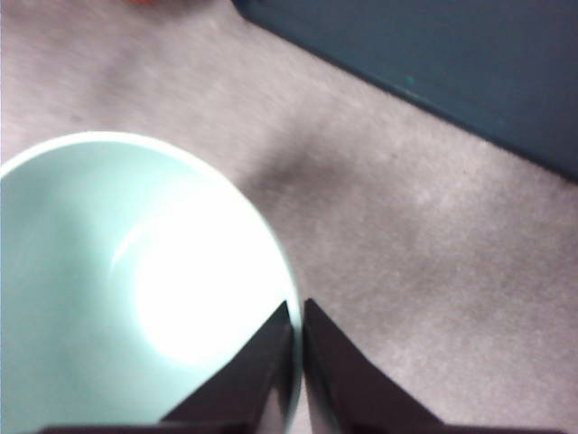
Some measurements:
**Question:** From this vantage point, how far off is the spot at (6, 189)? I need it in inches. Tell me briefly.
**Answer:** The camera is separated from the spot at (6, 189) by 5.0 inches.

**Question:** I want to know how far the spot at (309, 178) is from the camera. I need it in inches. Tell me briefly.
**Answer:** Looking through the camera, the spot at (309, 178) is about 8.5 inches away.

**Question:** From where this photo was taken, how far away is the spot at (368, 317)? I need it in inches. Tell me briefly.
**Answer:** Looking through the camera, the spot at (368, 317) is about 7.9 inches away.

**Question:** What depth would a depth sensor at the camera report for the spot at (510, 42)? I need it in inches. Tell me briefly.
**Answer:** The spot at (510, 42) is at a depth of 8.0 inches.

